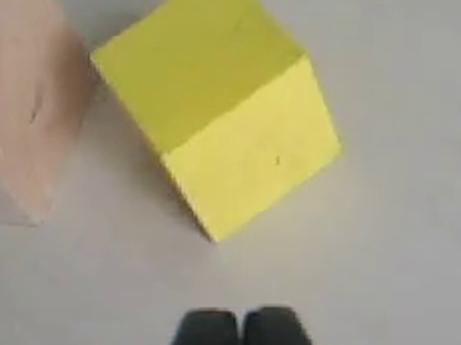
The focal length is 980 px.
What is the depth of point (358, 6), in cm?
42.0
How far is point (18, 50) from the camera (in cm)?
37.6
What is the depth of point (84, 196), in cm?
40.4
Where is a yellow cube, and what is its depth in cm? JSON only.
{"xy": [220, 88], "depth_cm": 32.7}
